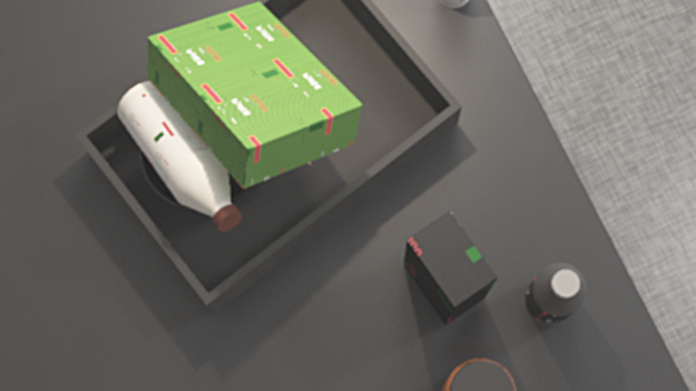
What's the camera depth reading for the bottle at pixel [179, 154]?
Around 138 centimetres
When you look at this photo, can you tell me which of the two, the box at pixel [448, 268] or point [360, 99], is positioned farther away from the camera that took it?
Point [360, 99]
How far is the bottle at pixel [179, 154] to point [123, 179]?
Around 17 centimetres
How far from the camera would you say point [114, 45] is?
Around 157 centimetres
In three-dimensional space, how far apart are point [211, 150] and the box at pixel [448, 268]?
Around 29 centimetres
